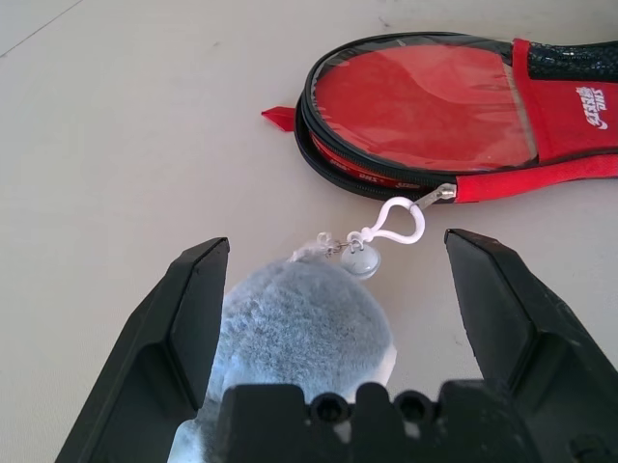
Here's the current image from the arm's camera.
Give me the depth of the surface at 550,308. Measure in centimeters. 7.9 cm.
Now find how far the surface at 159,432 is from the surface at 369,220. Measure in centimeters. 18.7 cm.
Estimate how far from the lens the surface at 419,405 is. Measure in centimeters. 6.2 cm.
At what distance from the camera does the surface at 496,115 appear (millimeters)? 269 mm.
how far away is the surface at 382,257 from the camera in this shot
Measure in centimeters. 22.9 cm.
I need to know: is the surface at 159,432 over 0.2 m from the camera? No.
